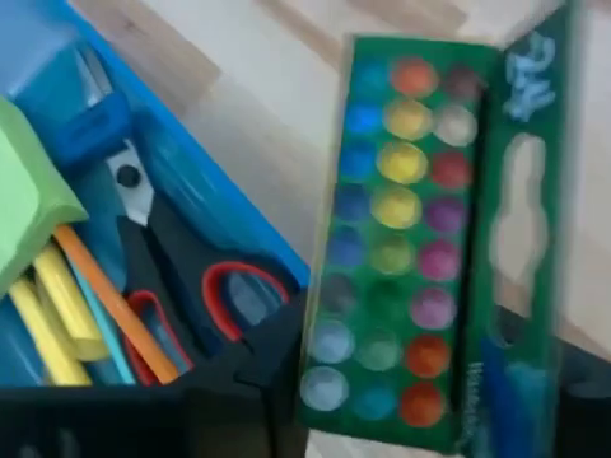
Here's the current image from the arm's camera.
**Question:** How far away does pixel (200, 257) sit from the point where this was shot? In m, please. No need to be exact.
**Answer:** 0.18 meters

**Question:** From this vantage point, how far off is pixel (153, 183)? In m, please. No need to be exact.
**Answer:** 0.20 meters

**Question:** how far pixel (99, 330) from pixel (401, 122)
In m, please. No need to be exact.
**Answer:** 0.17 meters

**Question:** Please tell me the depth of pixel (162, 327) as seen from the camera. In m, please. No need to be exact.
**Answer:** 0.18 meters

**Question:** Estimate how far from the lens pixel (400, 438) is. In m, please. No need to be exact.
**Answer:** 0.07 meters

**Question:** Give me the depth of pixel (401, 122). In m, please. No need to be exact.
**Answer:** 0.08 meters

